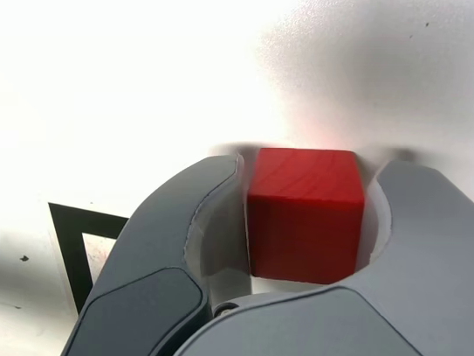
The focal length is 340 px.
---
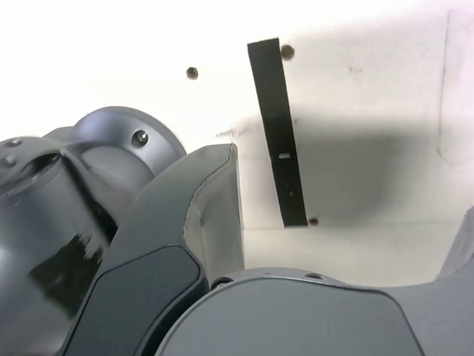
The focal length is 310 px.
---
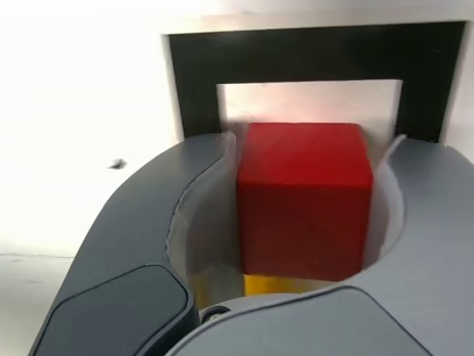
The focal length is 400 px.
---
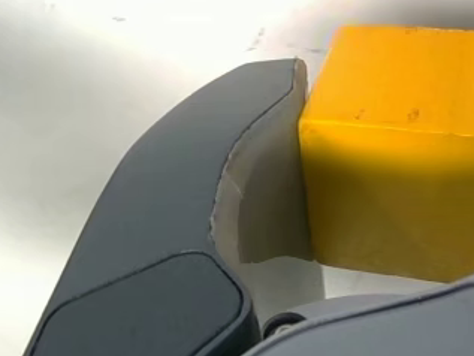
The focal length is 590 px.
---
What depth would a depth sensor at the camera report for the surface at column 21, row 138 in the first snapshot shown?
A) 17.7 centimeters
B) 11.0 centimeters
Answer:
A)
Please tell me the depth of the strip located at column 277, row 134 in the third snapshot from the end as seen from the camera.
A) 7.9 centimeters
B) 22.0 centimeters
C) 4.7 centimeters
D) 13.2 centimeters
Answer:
B)
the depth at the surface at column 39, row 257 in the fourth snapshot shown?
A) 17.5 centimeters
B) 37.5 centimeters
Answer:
B)
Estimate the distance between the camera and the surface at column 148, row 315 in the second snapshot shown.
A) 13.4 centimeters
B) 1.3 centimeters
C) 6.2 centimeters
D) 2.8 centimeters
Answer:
C)
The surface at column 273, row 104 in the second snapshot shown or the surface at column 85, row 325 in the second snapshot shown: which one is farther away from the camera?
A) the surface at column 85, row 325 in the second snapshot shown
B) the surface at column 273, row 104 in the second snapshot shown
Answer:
B)
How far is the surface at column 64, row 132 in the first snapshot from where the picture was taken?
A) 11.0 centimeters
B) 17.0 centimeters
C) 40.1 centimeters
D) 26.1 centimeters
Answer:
B)
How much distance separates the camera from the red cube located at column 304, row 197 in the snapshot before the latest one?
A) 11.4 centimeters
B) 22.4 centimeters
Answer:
A)
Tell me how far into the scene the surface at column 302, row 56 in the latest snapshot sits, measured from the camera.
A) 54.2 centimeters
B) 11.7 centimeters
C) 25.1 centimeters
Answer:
C)
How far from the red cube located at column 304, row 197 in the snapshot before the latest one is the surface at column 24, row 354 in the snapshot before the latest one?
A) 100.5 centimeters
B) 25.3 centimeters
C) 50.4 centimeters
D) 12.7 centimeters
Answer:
B)
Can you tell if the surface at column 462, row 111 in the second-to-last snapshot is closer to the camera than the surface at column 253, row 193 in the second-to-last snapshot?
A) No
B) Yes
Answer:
A)
